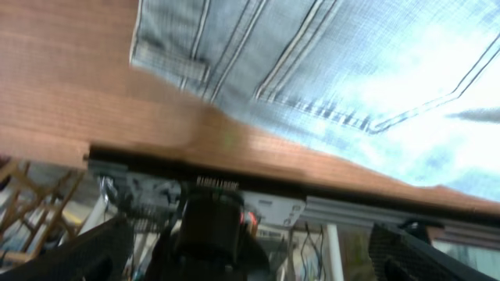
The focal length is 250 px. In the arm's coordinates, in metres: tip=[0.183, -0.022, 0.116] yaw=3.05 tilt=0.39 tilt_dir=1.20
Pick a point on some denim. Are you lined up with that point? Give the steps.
Denim: at (362, 76)
Going straight down, the gripper lands at: (270, 58)
Gap right in the picture: about 0.066 m
Gap up in the picture: about -0.008 m
Picture right, in the arm's axes = (cos(yaw), sin(yaw)) = (cos(3.05), sin(3.05)) = (-0.996, 0.091)
Picture up, in the arm's axes = (-sin(yaw), cos(yaw)) = (-0.091, -0.996)
Move = gap right * picture right + gap up * picture up = 0.066 * (-0.996, 0.091) + (-0.008) * (-0.091, -0.996) = (-0.065, 0.014) m
New position = tip + move = (0.183, -0.022) + (-0.065, 0.014) = (0.118, -0.008) m
Length of the move = sqrt((-0.065)^2 + 0.014^2) = 0.066 m
Lined up (within 0.02 m)? 0.066 >= 0.02, so no
